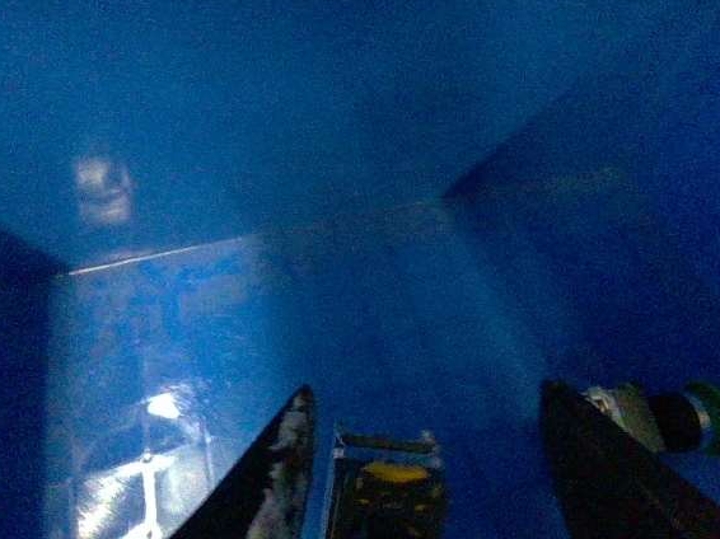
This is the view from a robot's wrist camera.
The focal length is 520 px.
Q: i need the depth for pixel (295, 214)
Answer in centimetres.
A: About 31.9 cm.
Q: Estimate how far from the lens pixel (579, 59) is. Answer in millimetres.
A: About 284 mm.
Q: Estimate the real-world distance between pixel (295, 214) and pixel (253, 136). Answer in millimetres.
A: About 64 mm.
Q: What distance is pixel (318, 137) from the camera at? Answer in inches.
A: About 10.9 in.
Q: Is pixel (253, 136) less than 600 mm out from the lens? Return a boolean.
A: True
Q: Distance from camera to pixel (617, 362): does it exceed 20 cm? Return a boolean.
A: True
